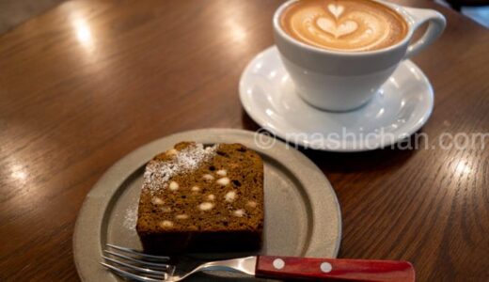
does the white saucer sit closer to the lens than the slice of cake at (202, 199) does
nope

distance from camera to the fork tine at (138, 260), in centimeters? Reply in plain English.
The camera is separated from the fork tine at (138, 260) by 37.3 centimetres.

How much distance separates the camera from the spot at (423, 115), in centimeters? Reply in plain English.
As far as I can tell, the spot at (423, 115) is 45.9 centimetres from the camera.

What distance is the spot at (310, 103) from the camera at, in centimeters? Reply in plain English.
Looking through the camera, the spot at (310, 103) is about 48.5 centimetres away.

